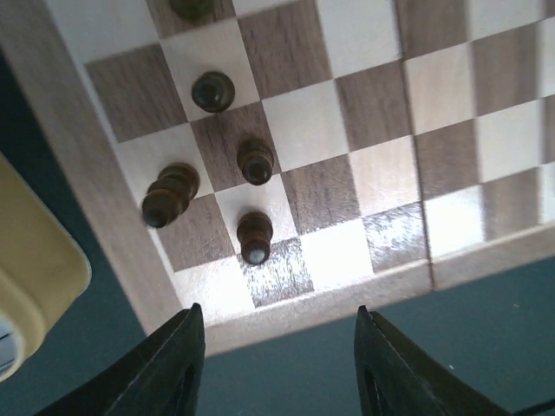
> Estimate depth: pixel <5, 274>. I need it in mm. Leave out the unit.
126
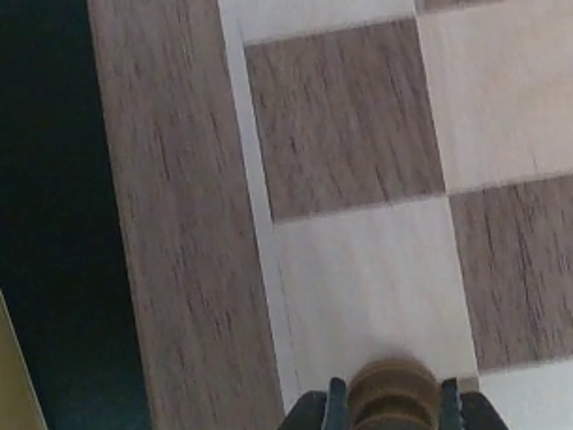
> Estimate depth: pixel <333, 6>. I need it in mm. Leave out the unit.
123
